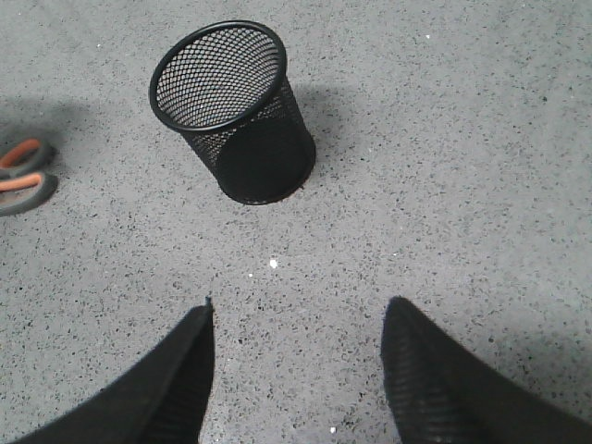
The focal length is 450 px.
how much distance between gripper fingers and the scissors 381 mm
